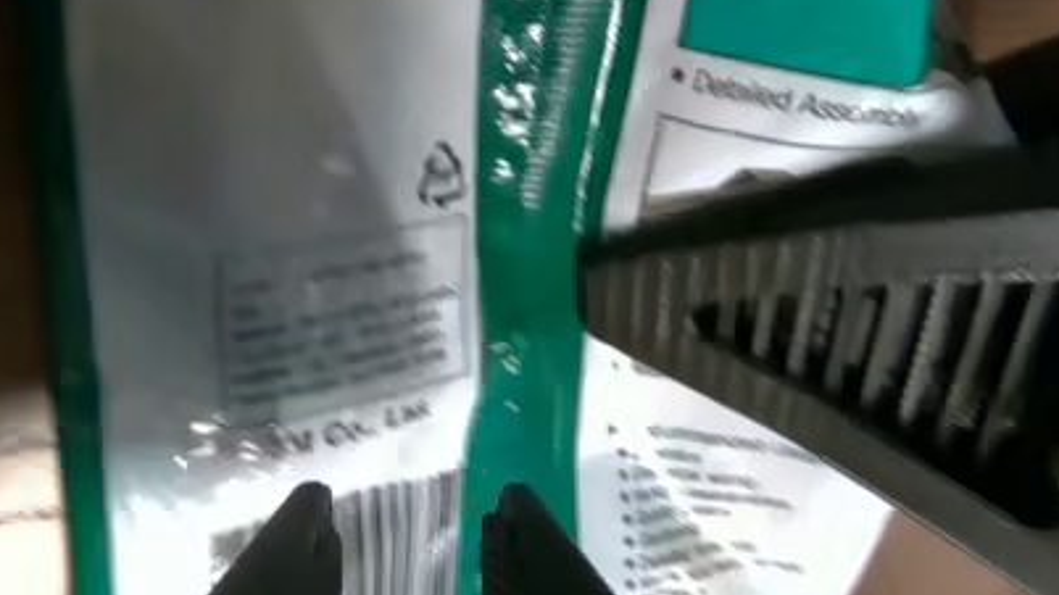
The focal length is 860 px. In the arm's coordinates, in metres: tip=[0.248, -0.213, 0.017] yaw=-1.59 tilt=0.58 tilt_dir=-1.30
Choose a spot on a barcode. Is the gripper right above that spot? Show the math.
Barcode: pixel (396, 541)
Spot straight below the gripper: (314, 445)
Error right in the image ≈ 0.011 m
Error up in the image ≈ -0.018 m
Image right, in the arm's axes = (cos(yaw), sin(yaw)) = (cos(-1.59), sin(-1.59)) = (-0.019, -1.000)
Image up, in the arm's axes = (-sin(yaw), cos(yaw)) = (1.000, -0.019)
Move = error right × image right + error up × image up = 0.011 × (-0.019, -1.000) + (-0.018) × (1.000, -0.019) = (-0.018, -0.011) m
Goal = tip + move = (0.248, -0.213) + (-0.018, -0.011) = (0.230, -0.224) m
Length of the move = √((-0.018)² + (-0.011)²) = 0.021 m
Lined up (within 0.02 m)? 0.021 ≥ 0.02, so no
